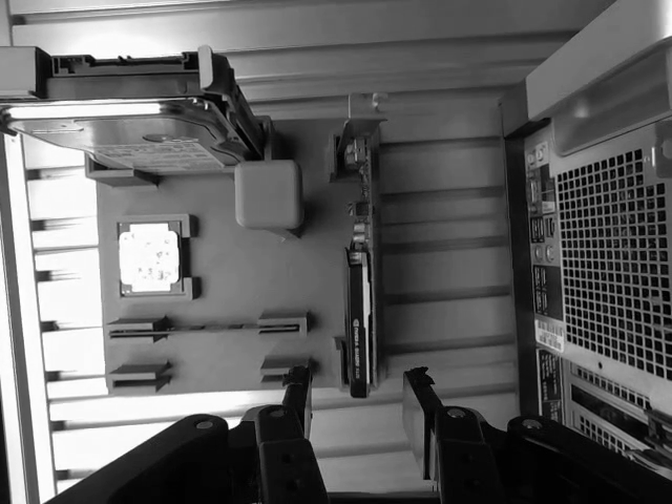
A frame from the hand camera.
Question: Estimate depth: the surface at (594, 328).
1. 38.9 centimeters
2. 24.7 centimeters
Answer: 2. 24.7 centimeters

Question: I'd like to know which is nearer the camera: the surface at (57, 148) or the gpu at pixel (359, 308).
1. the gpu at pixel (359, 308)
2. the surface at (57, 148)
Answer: 1. the gpu at pixel (359, 308)

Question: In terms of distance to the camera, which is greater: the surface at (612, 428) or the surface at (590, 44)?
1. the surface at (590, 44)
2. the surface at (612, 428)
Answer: 2. the surface at (612, 428)

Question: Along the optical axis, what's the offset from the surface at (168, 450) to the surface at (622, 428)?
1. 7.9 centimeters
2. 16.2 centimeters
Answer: 2. 16.2 centimeters

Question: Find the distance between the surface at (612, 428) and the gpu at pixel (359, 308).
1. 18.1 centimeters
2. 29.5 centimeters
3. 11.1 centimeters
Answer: 1. 18.1 centimeters

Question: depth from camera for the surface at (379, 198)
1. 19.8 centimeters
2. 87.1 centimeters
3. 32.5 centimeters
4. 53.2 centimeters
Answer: 3. 32.5 centimeters

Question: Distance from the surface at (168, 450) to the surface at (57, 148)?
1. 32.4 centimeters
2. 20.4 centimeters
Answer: 1. 32.4 centimeters

